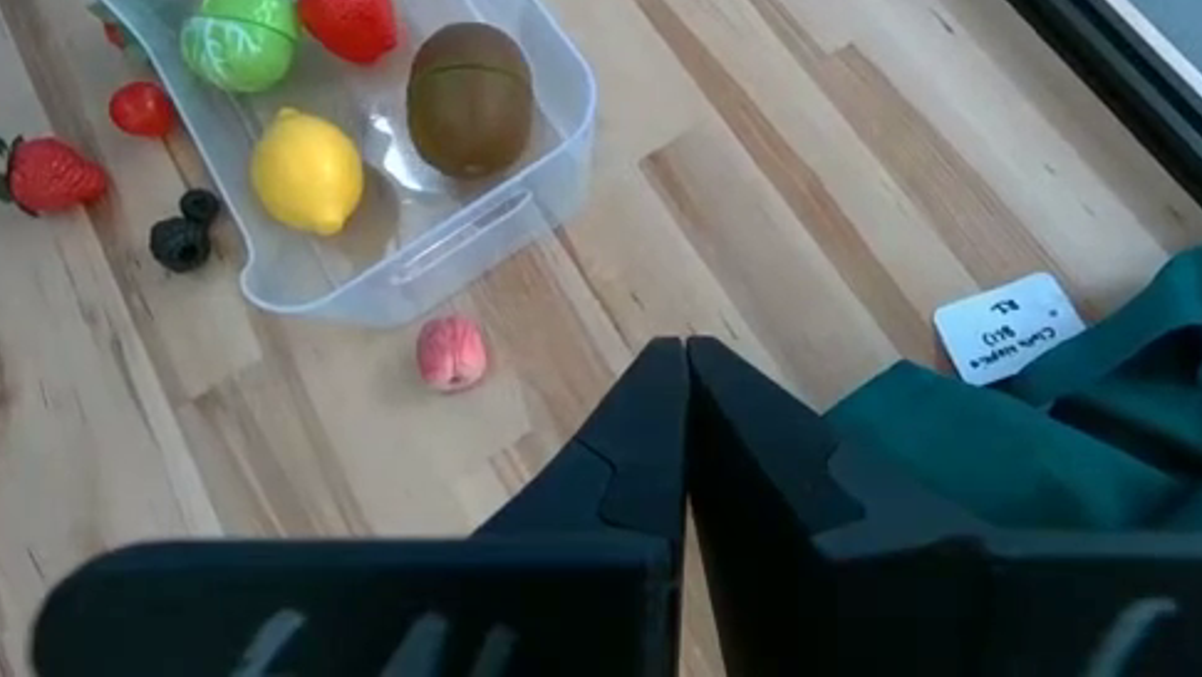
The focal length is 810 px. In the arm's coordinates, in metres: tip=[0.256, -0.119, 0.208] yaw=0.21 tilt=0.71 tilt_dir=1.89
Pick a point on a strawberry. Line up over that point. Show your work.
Strawberry: at (350, 13)
Spot straight below the gripper: (687, 474)
Error right in the picture ~ -0.145 m
Error up in the picture ~ 0.197 m
Picture right, in the arm's axes = (cos(yaw), sin(yaw)) = (cos(0.21), sin(0.21)) = (0.978, 0.208)
Picture up, in the arm's axes = (-sin(yaw), cos(yaw)) = (-0.208, 0.978)
Move = error right * picture right + error up * picture up = -0.145 * (0.978, 0.208) + 0.197 * (-0.208, 0.978) = (-0.183, 0.163) m
New position = tip + move = (0.256, -0.119) + (-0.183, 0.163) = (0.073, 0.044) m
Length of the move = sqrt((-0.183)**2 + 0.163**2) = 0.245 m
Lined up before the move (within 0.02 m)? 0.245 >= 0.02, so no
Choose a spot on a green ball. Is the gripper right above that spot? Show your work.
Green ball: at (241, 35)
Spot straight below the gripper: (687, 474)
Error right in the picture ~ -0.191 m
Error up in the picture ~ 0.184 m
Picture right, in the arm's axes = (cos(yaw), sin(yaw)) = (cos(0.21), sin(0.21)) = (0.978, 0.208)
Picture up, in the arm's axes = (-sin(yaw), cos(yaw)) = (-0.208, 0.978)
Move = error right * picture right + error up * picture up = -0.191 * (0.978, 0.208) + 0.184 * (-0.208, 0.978) = (-0.225, 0.140) m
New position = tip + move = (0.256, -0.119) + (-0.225, 0.140) = (0.031, 0.021) m
Length of the move = sqrt((-0.225)**2 + 0.140**2) = 0.265 m
Lined up (within 0.02 m)? 0.265 >= 0.02, so no
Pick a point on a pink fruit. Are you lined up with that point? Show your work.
Pink fruit: at (452, 355)
Spot straight below the gripper: (687, 474)
Error right in the picture ~ -0.094 m
Error up in the picture ~ 0.046 m
Picture right, in the arm's axes = (cos(yaw), sin(yaw)) = (cos(0.21), sin(0.21)) = (0.978, 0.208)
Picture up, in the arm's axes = (-sin(yaw), cos(yaw)) = (-0.208, 0.978)
Move = error right * picture right + error up * picture up = -0.094 * (0.978, 0.208) + 0.046 * (-0.208, 0.978) = (-0.102, 0.025) m
New position = tip + move = (0.256, -0.119) + (-0.102, 0.025) = (0.154, -0.094) m
Length of the move = sqrt((-0.102)**2 + 0.025**2) = 0.105 m
Lined up (within 0.02 m)? 0.105 >= 0.02, so no
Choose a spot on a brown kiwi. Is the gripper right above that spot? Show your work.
Brown kiwi: at (469, 95)
Spot straight below the gripper: (687, 474)
Error right in the picture ~ -0.084 m
Error up in the picture ~ 0.147 m
Picture right, in the arm's axes = (cos(yaw), sin(yaw)) = (cos(0.21), sin(0.21)) = (0.978, 0.208)
Picture up, in the arm's axes = (-sin(yaw), cos(yaw)) = (-0.208, 0.978)
Move = error right * picture right + error up * picture up = -0.084 * (0.978, 0.208) + 0.147 * (-0.208, 0.978) = (-0.113, 0.126) m
New position = tip + move = (0.256, -0.119) + (-0.113, 0.126) = (0.143, 0.007) m
Length of the move = sqrt((-0.113)**2 + 0.126**2) = 0.169 m
Lined up (within 0.02 m)? 0.169 >= 0.02, so no
